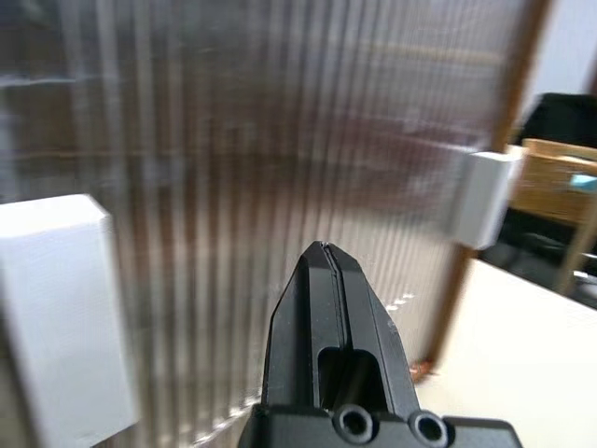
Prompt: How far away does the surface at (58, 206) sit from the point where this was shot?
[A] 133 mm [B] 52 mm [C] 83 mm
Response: C

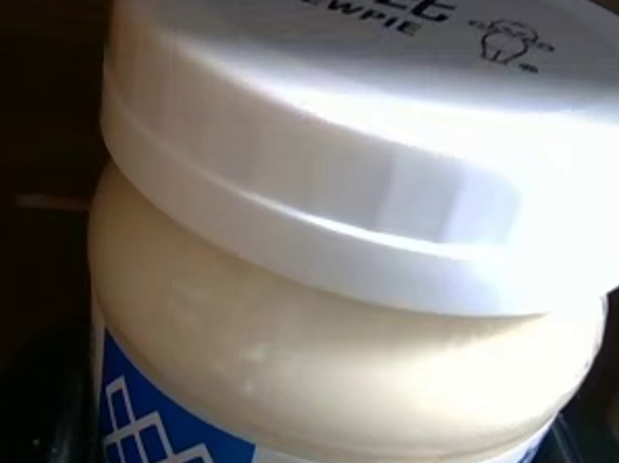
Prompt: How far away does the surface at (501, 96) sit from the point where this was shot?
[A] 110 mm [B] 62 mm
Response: B

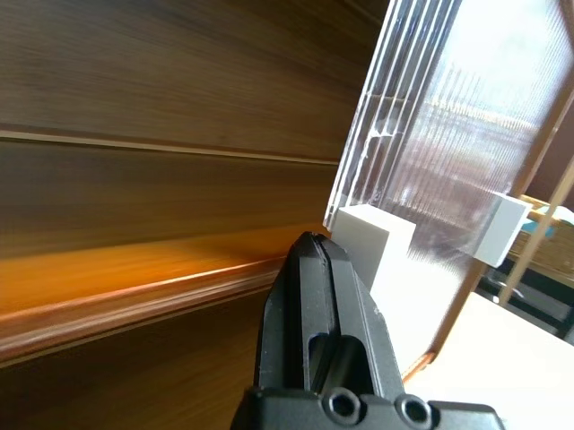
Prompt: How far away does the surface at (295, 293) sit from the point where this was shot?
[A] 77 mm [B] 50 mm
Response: A

